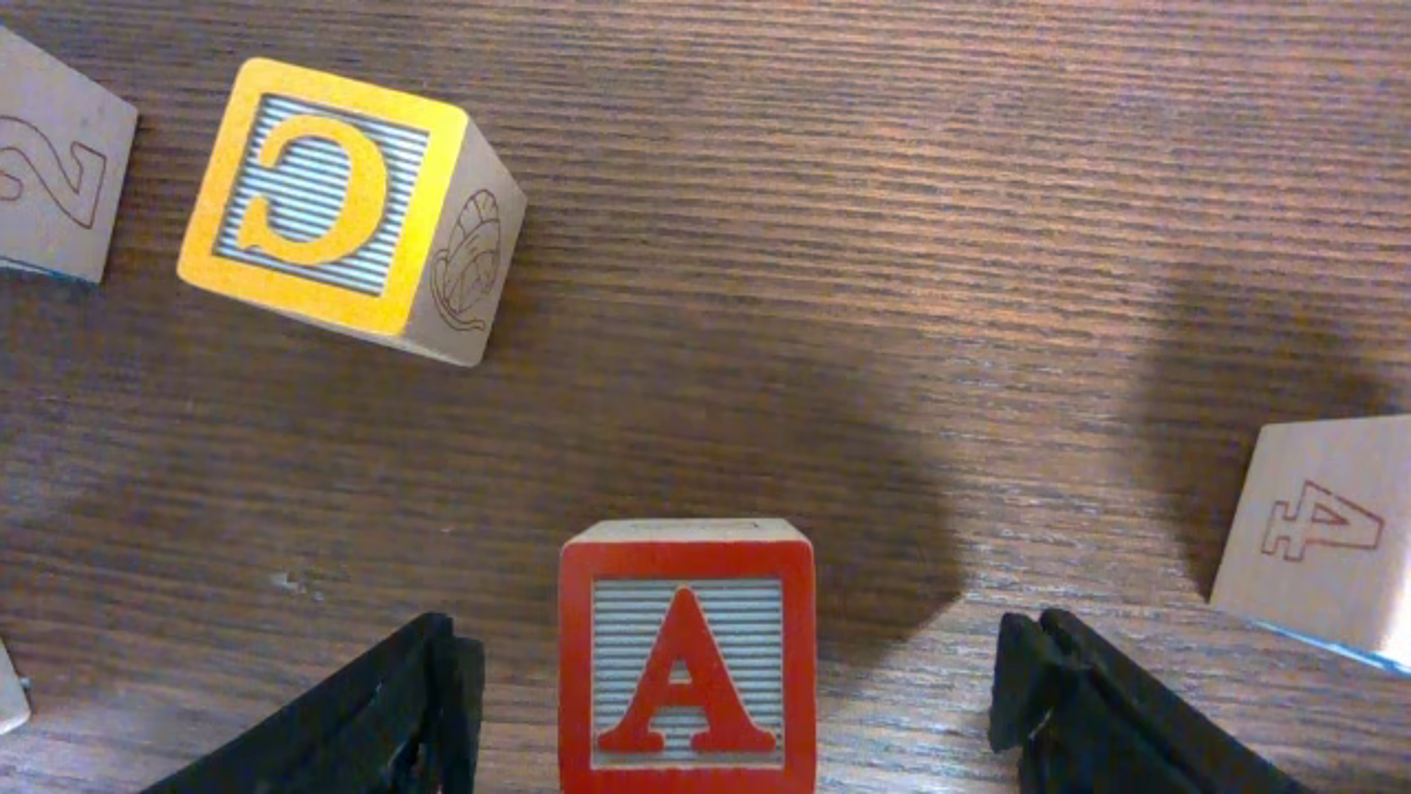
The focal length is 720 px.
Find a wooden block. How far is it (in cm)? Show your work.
Pixel: (67, 122)
Edge pixels: (68, 69), (68, 274)
Span in pixels = 274 - 69 = 205 px
Real span ~ 3.1 cm
Depth = focal length * real span / span in pixels = 720 * 3.1 / 205 = 10.9 cm
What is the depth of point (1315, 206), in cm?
11.9
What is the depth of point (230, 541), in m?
0.12
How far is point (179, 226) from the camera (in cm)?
12.1
